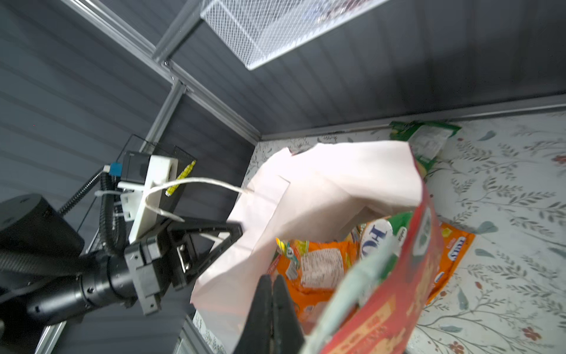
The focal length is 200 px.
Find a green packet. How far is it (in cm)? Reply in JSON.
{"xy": [427, 135], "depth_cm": 40.2}
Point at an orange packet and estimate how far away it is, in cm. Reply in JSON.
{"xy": [458, 239], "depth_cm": 34.1}
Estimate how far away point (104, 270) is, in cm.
18.9
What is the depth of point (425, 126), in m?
0.416
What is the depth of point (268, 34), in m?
0.297
